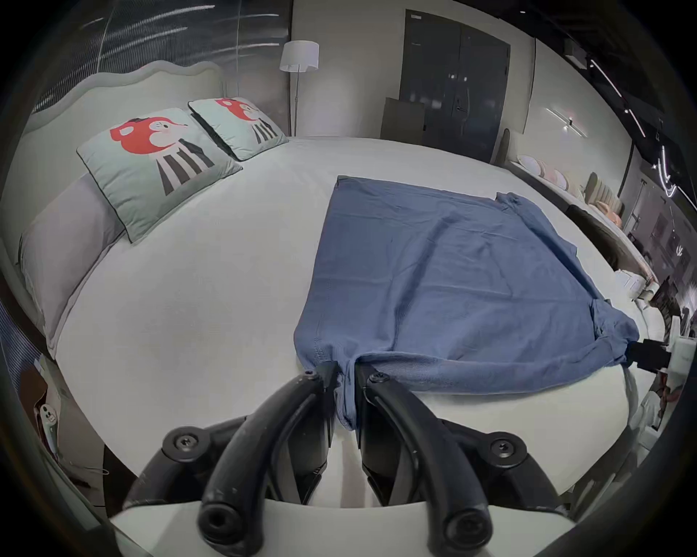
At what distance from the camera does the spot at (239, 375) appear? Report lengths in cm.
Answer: 15.2
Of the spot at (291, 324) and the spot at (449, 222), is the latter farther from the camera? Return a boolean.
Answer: True
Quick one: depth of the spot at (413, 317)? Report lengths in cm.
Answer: 18.8
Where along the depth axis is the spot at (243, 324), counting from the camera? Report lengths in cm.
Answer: 18.7
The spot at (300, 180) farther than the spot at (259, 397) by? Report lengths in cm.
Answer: 31.8
